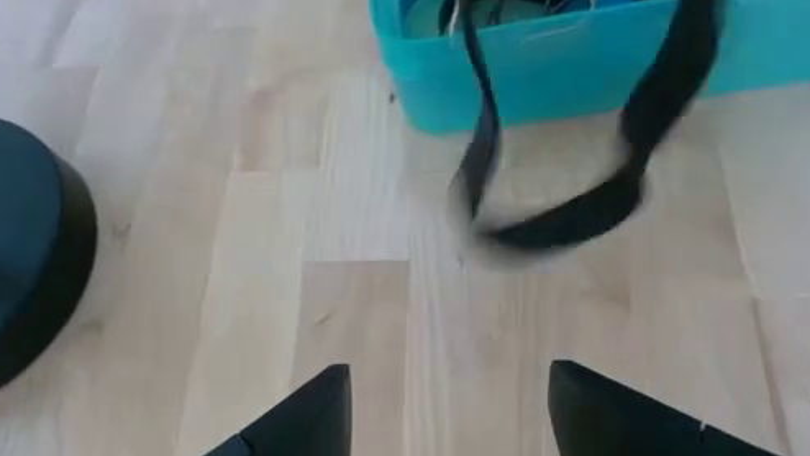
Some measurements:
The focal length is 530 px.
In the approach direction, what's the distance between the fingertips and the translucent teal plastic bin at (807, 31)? 146mm
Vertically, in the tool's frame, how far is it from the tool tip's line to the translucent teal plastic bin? up by 80mm
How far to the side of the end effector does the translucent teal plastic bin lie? right by 160mm
